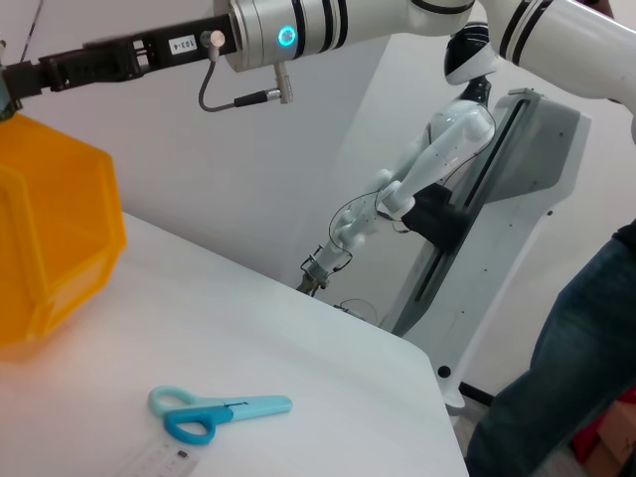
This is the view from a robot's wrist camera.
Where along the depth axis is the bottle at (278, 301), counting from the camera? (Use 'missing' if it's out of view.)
missing

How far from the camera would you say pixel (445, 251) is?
Maybe 2.06m.

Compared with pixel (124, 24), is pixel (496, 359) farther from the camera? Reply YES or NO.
YES

